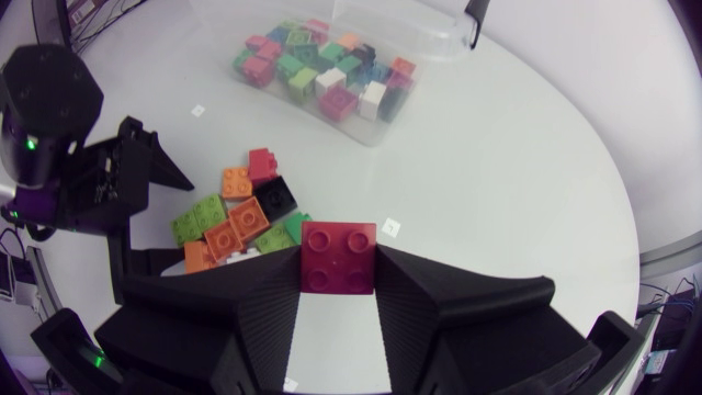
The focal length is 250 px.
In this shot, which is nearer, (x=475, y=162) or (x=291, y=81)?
(x=291, y=81)

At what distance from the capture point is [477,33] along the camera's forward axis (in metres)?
0.113

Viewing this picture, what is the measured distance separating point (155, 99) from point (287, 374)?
0.410 metres

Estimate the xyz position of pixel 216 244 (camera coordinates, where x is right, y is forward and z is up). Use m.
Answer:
(-0.117, 0.209, -0.056)

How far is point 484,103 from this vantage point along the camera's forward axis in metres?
0.314

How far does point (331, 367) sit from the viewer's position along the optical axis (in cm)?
19.4

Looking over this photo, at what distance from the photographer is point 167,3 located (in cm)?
41.2

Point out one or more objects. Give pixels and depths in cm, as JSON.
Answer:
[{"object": "dark red brick", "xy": [337, 258], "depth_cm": 9.9}]

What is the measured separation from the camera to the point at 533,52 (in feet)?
1.151

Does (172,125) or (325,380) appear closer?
(325,380)

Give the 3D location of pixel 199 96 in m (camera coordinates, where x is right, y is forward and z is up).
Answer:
(-0.198, 0.293, 0.124)

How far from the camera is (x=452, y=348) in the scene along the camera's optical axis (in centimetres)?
3.5

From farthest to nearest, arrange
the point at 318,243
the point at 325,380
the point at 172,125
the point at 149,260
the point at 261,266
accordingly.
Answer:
the point at 172,125 > the point at 325,380 > the point at 149,260 > the point at 318,243 > the point at 261,266

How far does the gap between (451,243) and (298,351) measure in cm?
19.0

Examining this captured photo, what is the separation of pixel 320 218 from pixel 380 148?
0.102 meters

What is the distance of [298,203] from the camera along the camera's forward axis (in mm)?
249

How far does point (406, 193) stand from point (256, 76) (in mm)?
218

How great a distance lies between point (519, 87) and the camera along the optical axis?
0.340 metres
